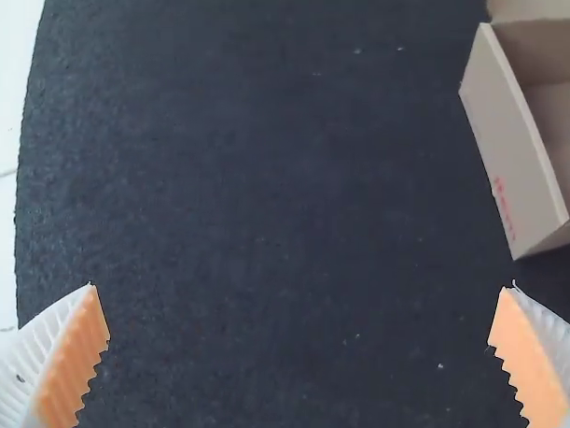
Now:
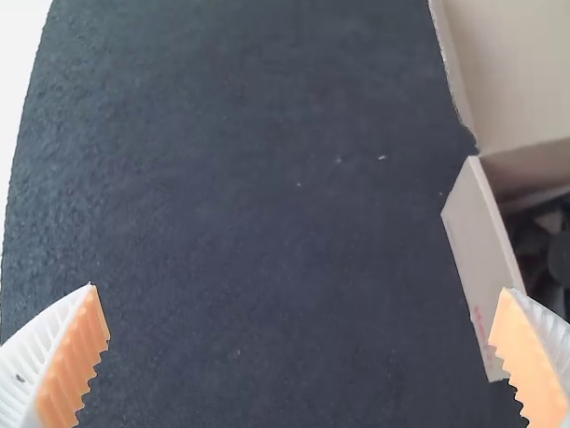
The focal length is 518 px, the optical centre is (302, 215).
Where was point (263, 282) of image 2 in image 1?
[284, 169]
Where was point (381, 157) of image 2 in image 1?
[399, 48]
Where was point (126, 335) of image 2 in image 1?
[143, 232]
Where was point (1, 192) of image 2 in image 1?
[16, 109]
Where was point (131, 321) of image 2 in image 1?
[148, 217]
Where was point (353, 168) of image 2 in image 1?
[370, 59]
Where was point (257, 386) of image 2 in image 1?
[280, 276]
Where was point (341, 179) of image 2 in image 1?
[360, 69]
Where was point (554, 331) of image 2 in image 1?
on the gripper
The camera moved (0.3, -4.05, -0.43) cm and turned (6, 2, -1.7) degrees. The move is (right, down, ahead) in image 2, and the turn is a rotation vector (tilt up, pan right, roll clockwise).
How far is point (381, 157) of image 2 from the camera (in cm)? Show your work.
In image 1: (399, 48)
Lens distortion: too large to triangulate
Estimated depth ~ 37.9 cm
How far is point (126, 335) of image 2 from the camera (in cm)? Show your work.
In image 1: (143, 232)
Lens distortion: too large to triangulate
Estimated depth ~ 33.3 cm
